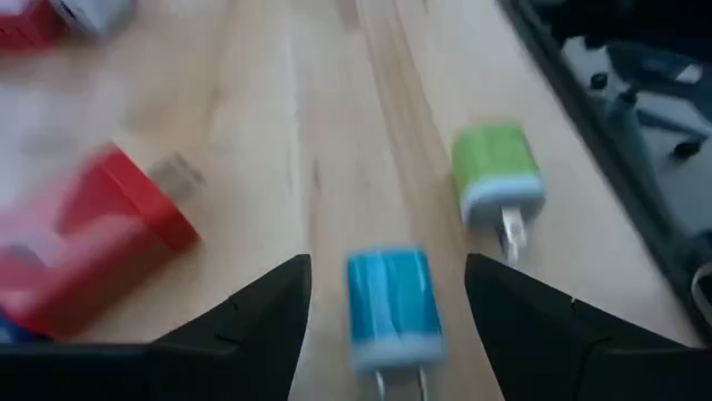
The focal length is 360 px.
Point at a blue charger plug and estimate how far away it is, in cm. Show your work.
Location: (389, 303)
Edges: (390, 247), (398, 369)
Size in the image = sqrt((398 - 390)**2 + (369 - 247)**2) = 122 px
True size ~ 3.7 cm
Depth = focal length * true size / size in the image = 360 * 3.7 / 122 = 10.9 cm
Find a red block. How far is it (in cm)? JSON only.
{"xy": [95, 251], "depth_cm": 11.7}
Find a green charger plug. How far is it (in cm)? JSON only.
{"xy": [496, 175], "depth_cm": 13.3}
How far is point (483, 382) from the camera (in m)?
0.12
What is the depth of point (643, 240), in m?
0.15
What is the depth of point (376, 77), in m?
0.20
